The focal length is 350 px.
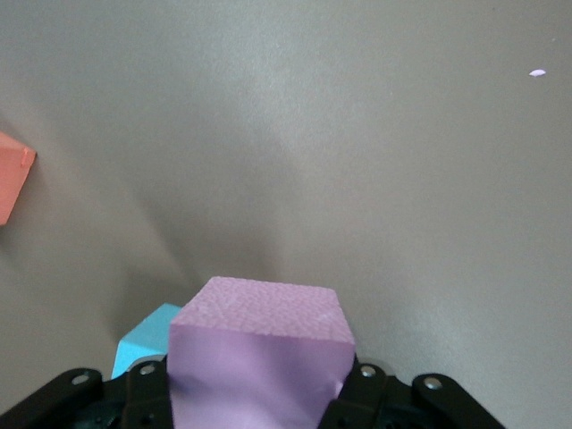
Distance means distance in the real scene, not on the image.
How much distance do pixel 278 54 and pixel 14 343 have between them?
0.941 feet

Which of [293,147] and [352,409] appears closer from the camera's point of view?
[352,409]

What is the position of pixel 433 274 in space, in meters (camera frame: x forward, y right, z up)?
(0.239, 0.100, -0.039)

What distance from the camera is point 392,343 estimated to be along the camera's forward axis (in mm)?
246

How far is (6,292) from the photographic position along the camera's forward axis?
25.6 centimetres

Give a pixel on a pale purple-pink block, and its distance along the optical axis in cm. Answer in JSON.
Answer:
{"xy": [259, 354], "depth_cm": 10.7}

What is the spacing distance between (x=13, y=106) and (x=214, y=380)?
0.252 m

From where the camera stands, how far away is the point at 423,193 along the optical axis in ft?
0.768

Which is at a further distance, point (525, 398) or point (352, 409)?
point (525, 398)

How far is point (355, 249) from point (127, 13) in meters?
0.223

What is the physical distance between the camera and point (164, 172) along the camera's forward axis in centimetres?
24.1

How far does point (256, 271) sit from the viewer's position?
24.5 cm

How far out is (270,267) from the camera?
0.244 meters

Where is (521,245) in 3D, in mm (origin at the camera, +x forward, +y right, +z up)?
(235, 159, -18)

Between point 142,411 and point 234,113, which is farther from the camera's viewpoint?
point 234,113

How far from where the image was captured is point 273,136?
235 millimetres

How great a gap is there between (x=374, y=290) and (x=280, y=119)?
0.135 metres

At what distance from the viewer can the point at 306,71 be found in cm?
23.0
